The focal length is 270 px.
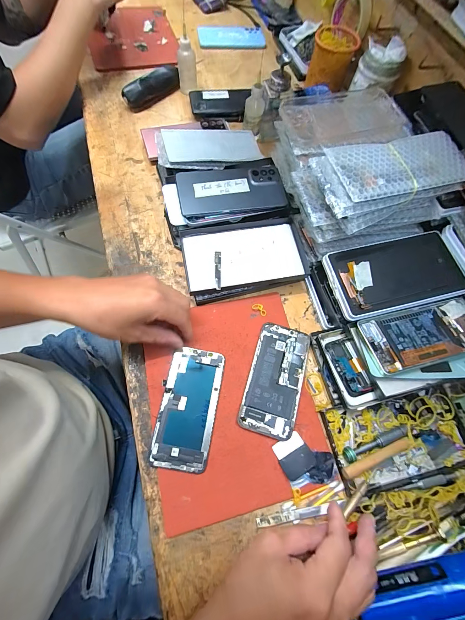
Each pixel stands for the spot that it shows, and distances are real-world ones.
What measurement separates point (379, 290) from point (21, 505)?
44.5cm

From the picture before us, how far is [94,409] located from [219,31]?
2.759ft

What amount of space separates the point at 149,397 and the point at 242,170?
1.128 ft

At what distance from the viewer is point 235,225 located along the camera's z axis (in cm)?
39.3

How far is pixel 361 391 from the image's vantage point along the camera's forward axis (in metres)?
0.321

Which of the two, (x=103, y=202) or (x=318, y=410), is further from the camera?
(x=103, y=202)

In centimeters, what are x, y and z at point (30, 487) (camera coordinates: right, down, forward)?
(-18.8, 16.5, 24.8)

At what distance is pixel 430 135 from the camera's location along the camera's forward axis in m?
0.333

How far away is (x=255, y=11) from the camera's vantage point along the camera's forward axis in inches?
25.45

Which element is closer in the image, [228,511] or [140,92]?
[228,511]

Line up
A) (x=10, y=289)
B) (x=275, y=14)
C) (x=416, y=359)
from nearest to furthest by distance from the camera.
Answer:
(x=10, y=289), (x=416, y=359), (x=275, y=14)

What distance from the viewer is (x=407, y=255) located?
14.48 inches

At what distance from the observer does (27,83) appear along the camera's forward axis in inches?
17.26

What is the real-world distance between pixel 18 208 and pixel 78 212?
146 millimetres

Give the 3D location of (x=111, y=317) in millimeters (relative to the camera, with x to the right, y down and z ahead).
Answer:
(-124, 8, 273)

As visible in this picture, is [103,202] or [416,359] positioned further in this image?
[103,202]

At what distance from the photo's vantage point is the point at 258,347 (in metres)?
0.360

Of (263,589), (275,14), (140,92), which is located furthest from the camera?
(275,14)

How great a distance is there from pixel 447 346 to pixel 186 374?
0.319 m

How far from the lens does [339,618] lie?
7.92 inches

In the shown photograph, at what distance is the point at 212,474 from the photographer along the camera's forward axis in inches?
11.87

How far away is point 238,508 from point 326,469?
0.361 feet

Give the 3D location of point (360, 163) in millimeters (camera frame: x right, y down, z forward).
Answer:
(148, -168, 307)
